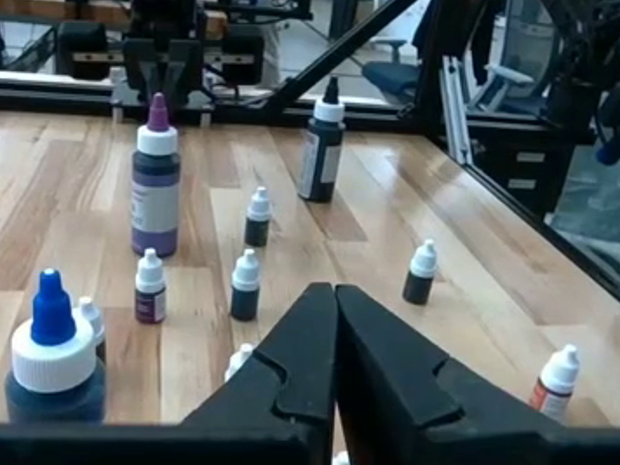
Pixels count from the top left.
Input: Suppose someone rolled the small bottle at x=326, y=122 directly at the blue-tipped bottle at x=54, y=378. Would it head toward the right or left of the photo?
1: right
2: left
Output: 2: left
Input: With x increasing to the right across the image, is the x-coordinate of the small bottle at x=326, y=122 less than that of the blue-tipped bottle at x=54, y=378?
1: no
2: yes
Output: 1: no
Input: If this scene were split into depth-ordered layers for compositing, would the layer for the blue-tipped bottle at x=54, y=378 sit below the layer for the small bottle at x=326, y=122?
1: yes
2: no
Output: 2: no
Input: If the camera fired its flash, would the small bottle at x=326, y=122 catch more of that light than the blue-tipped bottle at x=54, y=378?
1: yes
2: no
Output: 2: no
